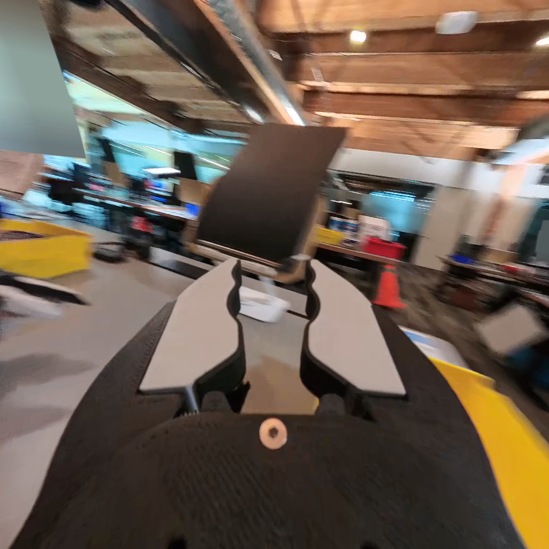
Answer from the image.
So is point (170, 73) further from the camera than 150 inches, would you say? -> yes
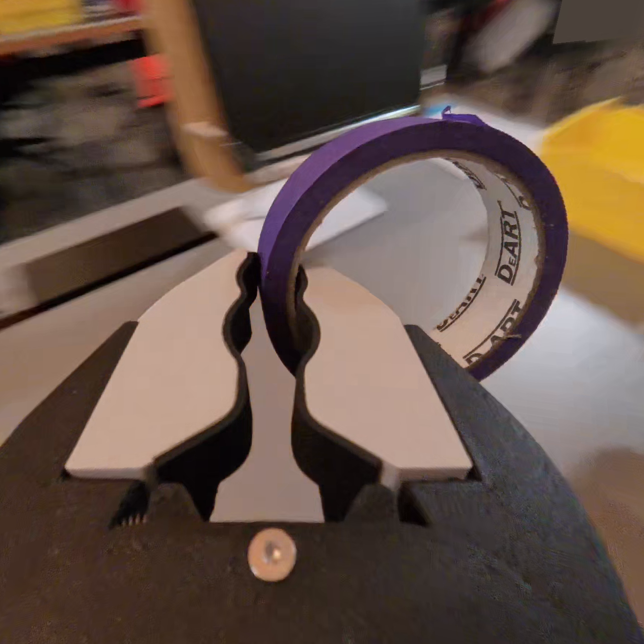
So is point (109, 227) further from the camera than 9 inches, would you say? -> yes
